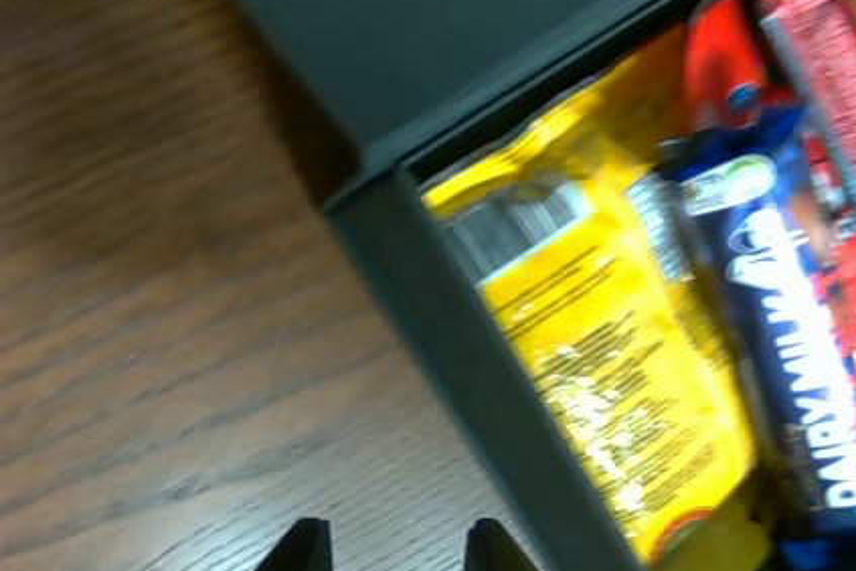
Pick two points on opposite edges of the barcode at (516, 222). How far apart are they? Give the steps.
Physical size ~ 1.8 cm
Opposite edges: (498, 191), (533, 250)
Size in pixels = sqrt((533 - 498)**2 + (250 - 191)**2) = 69 px
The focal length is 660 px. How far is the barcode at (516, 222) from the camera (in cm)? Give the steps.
Distance = focal length * physical size / size in pixels = 660 * 1.8 / 69 = 17.2 cm
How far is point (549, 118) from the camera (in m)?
0.182
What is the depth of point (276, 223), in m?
0.196
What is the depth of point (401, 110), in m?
0.120
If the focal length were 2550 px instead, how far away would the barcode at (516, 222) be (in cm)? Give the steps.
Distance = focal length * physical size / size in pixels = 2550 * 1.8 / 69 = 66.5 cm
